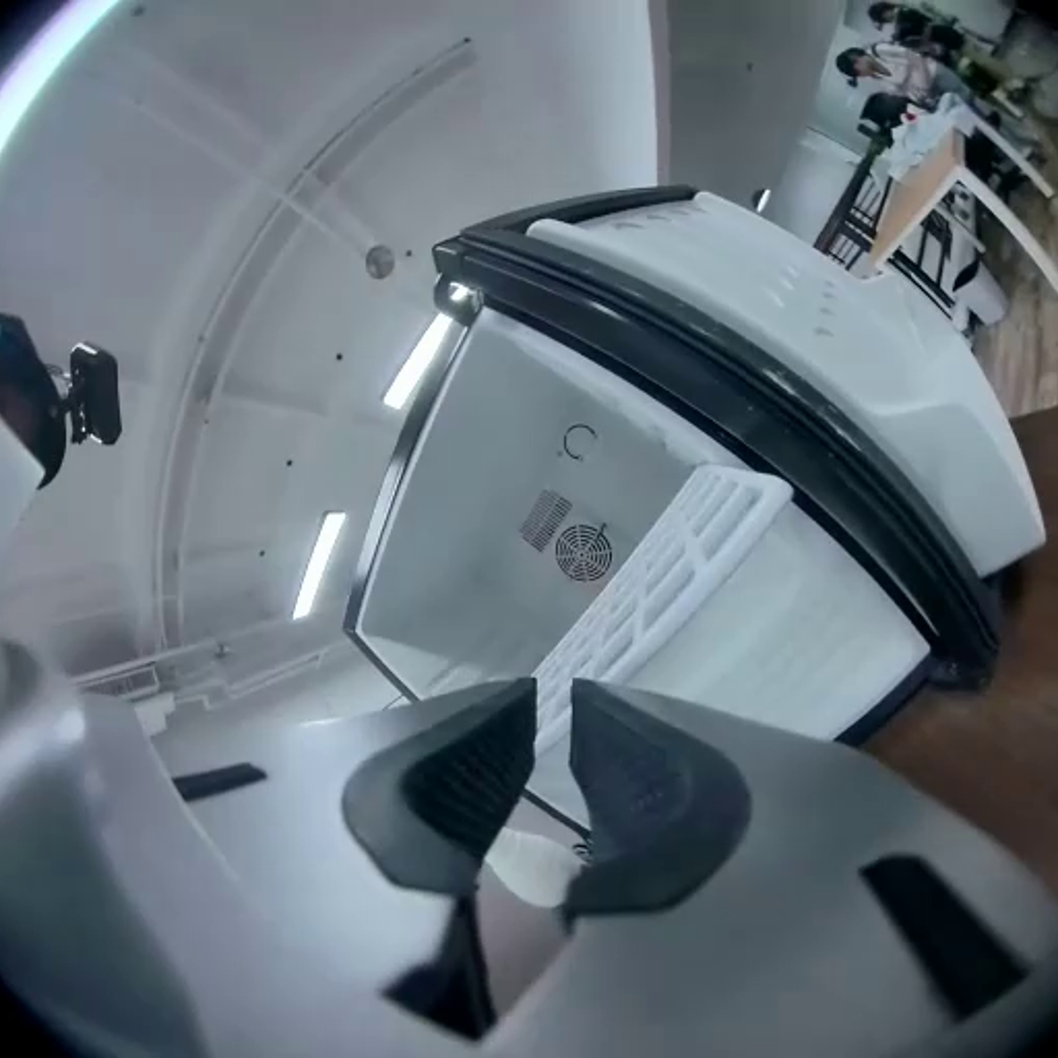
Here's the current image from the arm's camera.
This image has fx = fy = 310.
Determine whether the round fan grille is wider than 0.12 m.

no

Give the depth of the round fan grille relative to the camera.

0.432 m

